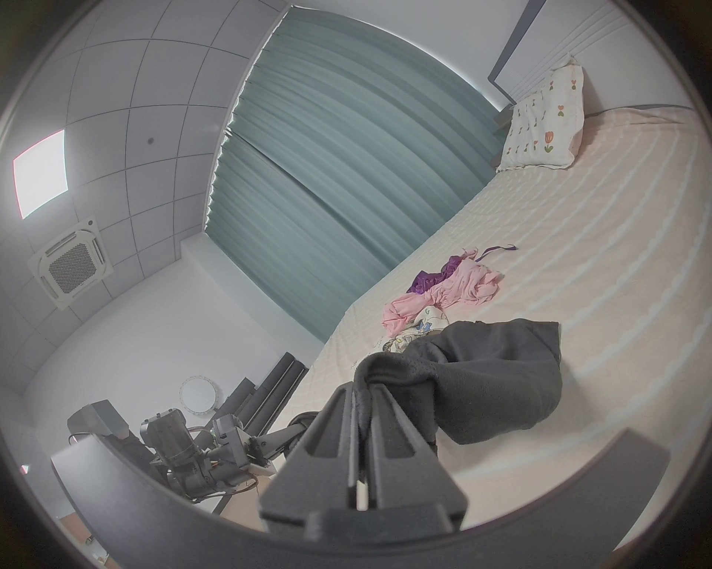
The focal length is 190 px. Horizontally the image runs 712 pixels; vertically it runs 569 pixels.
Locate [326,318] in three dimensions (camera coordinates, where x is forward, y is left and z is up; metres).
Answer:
(2.575, 0.390, -0.450)

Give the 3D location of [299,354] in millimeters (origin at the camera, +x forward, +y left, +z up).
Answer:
(2588, 804, -987)

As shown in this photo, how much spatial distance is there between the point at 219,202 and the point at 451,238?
2.870m

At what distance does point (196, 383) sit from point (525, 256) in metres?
3.142

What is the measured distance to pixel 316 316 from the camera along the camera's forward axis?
2.623 m

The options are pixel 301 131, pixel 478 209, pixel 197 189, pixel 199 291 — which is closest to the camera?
pixel 478 209

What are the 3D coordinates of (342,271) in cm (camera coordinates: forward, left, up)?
(208.6, 13.9, 14.7)

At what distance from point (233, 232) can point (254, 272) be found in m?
0.660

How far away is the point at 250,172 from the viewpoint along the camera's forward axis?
6.000 ft

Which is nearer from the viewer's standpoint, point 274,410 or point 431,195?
point 431,195

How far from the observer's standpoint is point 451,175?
1280 millimetres

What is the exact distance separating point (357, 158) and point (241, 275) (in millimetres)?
2337

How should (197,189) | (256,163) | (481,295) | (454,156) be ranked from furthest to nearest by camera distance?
(197,189)
(256,163)
(454,156)
(481,295)

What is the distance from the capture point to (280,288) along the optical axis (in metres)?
2.601

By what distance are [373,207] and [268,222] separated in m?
1.275

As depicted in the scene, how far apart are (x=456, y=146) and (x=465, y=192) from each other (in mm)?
369

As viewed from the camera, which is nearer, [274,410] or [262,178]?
[262,178]

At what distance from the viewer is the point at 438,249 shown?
3.064 feet

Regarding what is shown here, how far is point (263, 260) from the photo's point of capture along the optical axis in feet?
8.014

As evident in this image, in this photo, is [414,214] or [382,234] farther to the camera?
[382,234]

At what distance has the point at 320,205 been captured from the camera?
178.4 centimetres

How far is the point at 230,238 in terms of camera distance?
2.480 meters

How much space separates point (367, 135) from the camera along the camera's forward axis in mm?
1325
